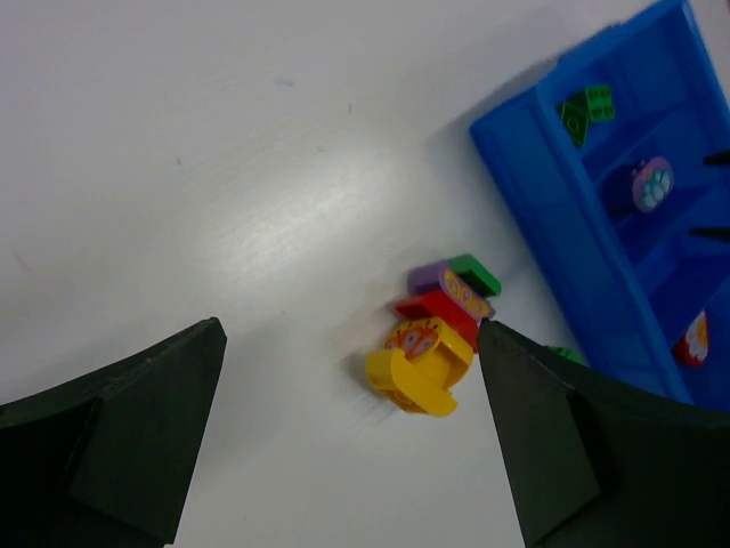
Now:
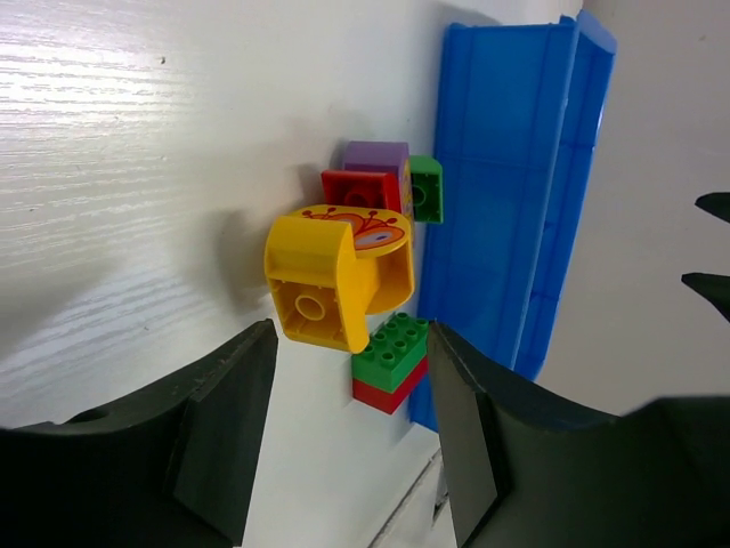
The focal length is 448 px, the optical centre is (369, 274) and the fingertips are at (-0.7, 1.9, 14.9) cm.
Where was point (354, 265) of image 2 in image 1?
[411, 369]
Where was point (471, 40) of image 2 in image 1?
[488, 130]
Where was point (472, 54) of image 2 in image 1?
[494, 137]
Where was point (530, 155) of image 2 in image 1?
[572, 190]
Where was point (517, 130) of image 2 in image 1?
[553, 173]
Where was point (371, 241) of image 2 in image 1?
[421, 348]
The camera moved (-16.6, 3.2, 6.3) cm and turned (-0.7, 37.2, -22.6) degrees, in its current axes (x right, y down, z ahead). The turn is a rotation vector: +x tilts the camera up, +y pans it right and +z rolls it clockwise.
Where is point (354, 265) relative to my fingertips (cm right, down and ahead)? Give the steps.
Match in image 1: (411, 369)
Lens distortion: small
Corrected for the turn = (411, 369) rotated by (0.7, -37.2, 22.6) degrees = (48, 326)
Disparity in x = 48 - 354 = -306 px
Pixels from centre = 48 - 369 = -321 px
Depth = (focal length · move right - pixels from centre · move ahead) / disparity = (448 · (-16.6) - (-321) · 6.3) / (-306) = (-7436.8 - (-2022.3)) / (-306) = -5414.5 / (-306) = 17.7 cm
Right of the camera = (x - centre x) · depth / focal length = (354 - 369) · 17.7 / 448 = -0.6 cm
Down from the camera = (y - centre y) · depth / focal length = (265 - 274) · 17.7 / 448 = -0.4 cm
Offset = (right, down, depth) - fingertips = (-0.6, -0.4, 17.7) - (-0.7, 1.9, 14.9) = (0.1, -2.3, 2.8) cm
Would the fingertips close on that exact spot? no
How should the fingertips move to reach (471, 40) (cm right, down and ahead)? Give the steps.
Match in image 1: (488, 130)
Lens distortion: small
Corrected for the turn = (488, 130) rotated by (0.7, -37.2, 22.6) degrees = (244, 122)
Disparity in x = 244 - 471 = -227 px
Pixels from centre = 244 - 369 = -125 px
Depth = (focal length · move right - pixels from centre · move ahead) / disparity = (448 · (-16.6) - (-125) · 6.3) / (-227) = (-7436.8 - (-787.5)) / (-227) = -6649.3 / (-227) = 29.3 cm
Right of the camera ≈ 6.8 cm
Down from the camera ≈ -15.4 cm
Offset = (right, down, depth) - fingertips = (6.8, -15.4, 29.3) - (-0.7, 1.9, 14.9) = (7.5, -17.3, 14.4) cm
Would the fingertips close on that exact spot? no
